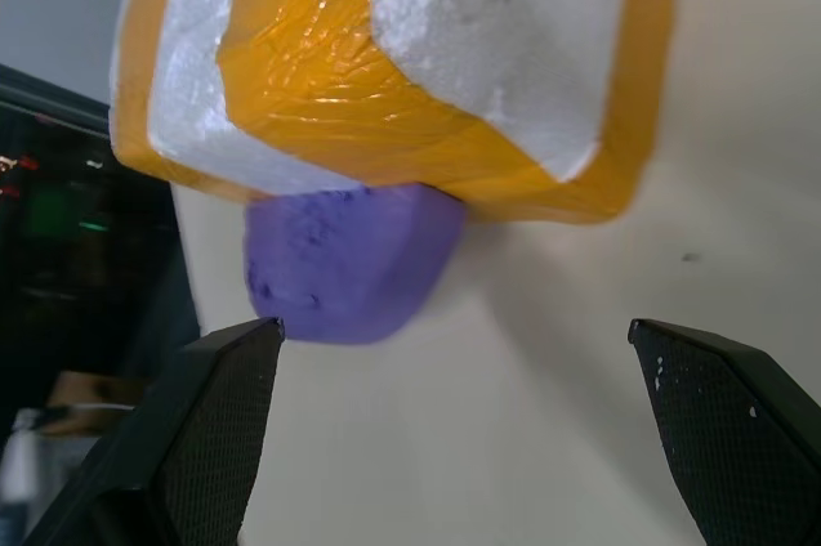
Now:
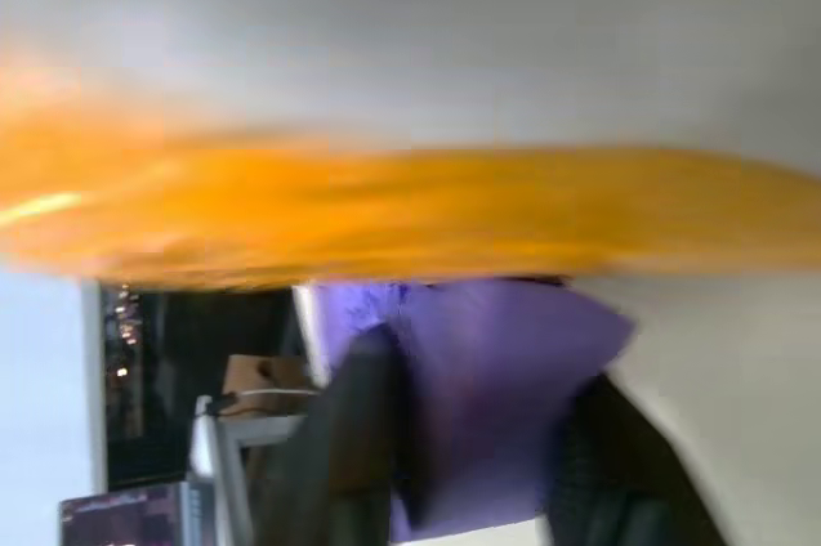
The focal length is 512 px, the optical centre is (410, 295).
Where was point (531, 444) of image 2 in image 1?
[390, 261]
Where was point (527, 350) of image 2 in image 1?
[391, 209]
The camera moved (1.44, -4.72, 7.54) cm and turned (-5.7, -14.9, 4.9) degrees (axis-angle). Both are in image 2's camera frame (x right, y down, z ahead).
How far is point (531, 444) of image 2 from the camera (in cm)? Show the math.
Same point in image 1: (390, 261)
Lens distortion: small
Without the rotation = (390, 261) rotated by (5.7, 14.9, -4.9) degrees = (520, 204)
Shift in y = 204 - 444 = -240 px
Pixels from centre = 204 - 295 = -91 px
Depth = (focal length · move down - pixels from centre · move ahead) / shift = (512 · (-4.72) - (-91) · 7.54) / (-240) = (-2416.64 - (-686.14)) / (-240) = -1730.5 / (-240) = 7.2 cm
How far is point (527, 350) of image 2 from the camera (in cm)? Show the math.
Same point in image 1: (391, 209)
Lens distortion: small
Without the rotation = (391, 209) rotated by (5.7, 14.9, -4.9) degrees = (517, 149)
Shift in y = 149 - 350 = -201 px
Pixels from centre = 149 - 295 = -146 px
Depth = (focal length · move down - pixels from centre · move ahead) / shift = (512 · (-4.72) - (-146) · 7.54) / (-201) = (-2416.64 - (-1100.84)) / (-201) = -1315.8 / (-201) = 6.5 cm
